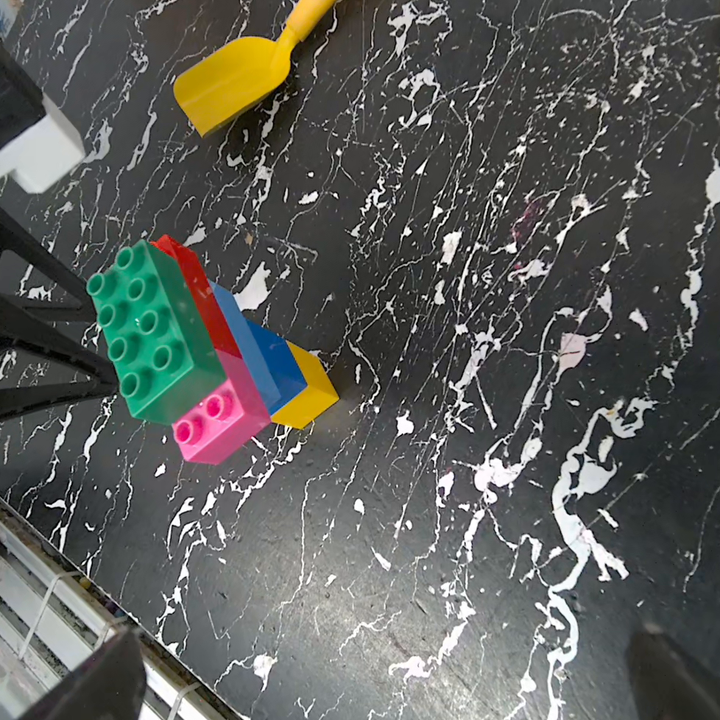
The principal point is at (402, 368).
Query: If the camera's axes are x right, y down, z forward, what are the coordinates of the yellow shovel relative to the camera, in m?
Result: [-0.128, -0.204, 0.376]
